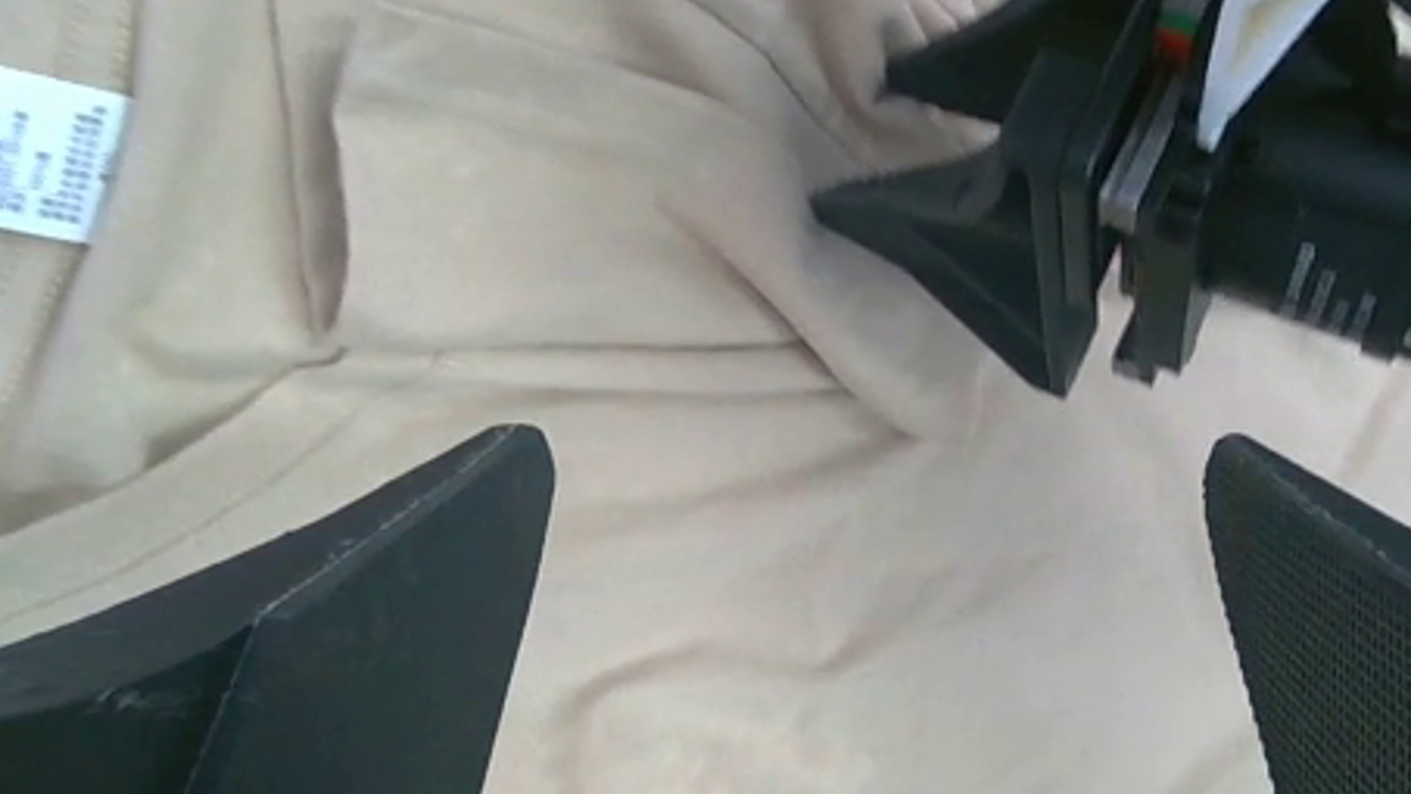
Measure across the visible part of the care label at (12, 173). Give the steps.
True span ~ 3.0 cm
Endpoints: (0, 227), (36, 76)
Span in the image = sqrt((36 - 0)**2 + (227 - 76)**2) = 155 px
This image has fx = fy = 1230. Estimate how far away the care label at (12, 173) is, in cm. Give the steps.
Distance = focal length * true span / span in the image = 1230 * 3.0 / 155 = 23.8 cm
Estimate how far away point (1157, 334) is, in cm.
24.8
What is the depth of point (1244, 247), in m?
0.226
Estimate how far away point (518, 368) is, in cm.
28.9
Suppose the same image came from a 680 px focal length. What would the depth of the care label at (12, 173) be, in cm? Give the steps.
Distance = focal length * true span / span in the image = 680 * 3.0 / 155 = 13.2 cm
